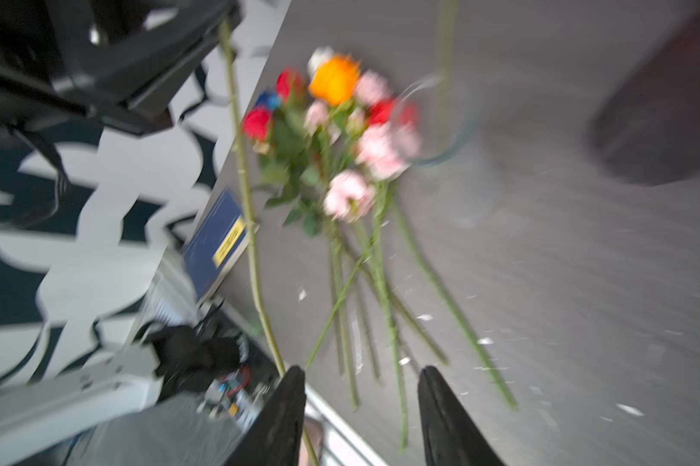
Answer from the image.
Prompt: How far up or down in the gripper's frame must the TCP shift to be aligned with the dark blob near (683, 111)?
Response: 57 mm up

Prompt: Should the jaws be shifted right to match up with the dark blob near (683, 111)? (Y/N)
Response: Y

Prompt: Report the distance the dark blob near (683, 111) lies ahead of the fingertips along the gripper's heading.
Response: Approximately 152 mm

